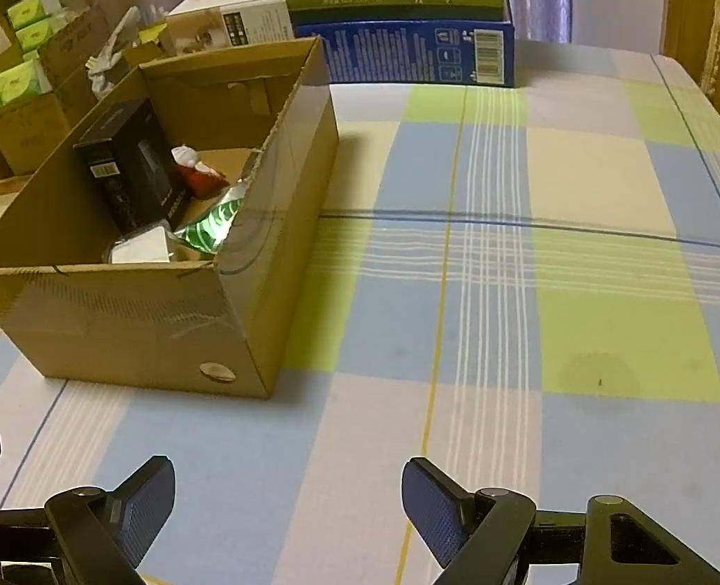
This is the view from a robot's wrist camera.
Of the two, the spot at (333, 136) and the spot at (657, 53), the farther is the spot at (657, 53).
The Euclidean distance from the spot at (657, 53) to the spot at (501, 31) measures 37.2 centimetres.
The spot at (501, 31) appears at a camera distance of 57.3 centimetres.
Of the spot at (662, 449) and the spot at (145, 118), the one in front from the camera's view is the spot at (662, 449).
